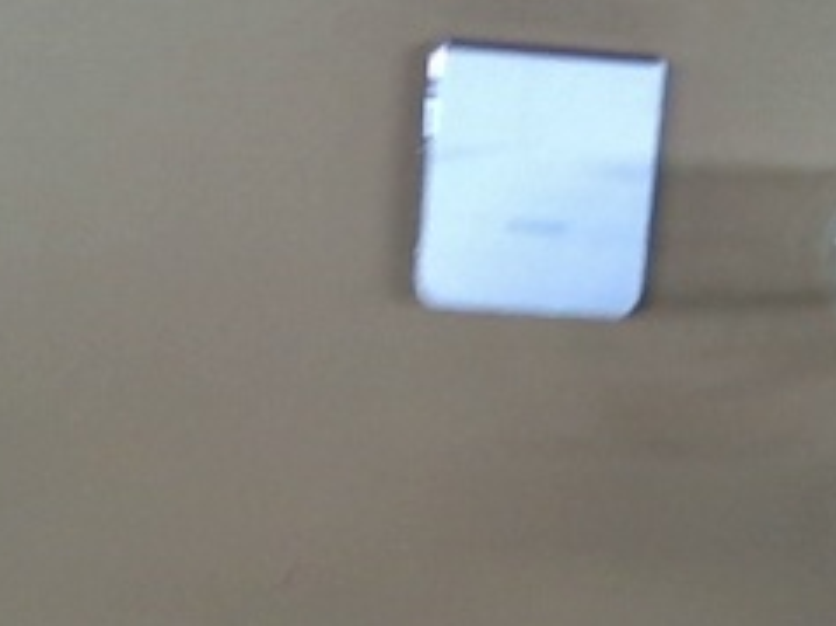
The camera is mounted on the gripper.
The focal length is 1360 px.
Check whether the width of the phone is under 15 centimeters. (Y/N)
Y
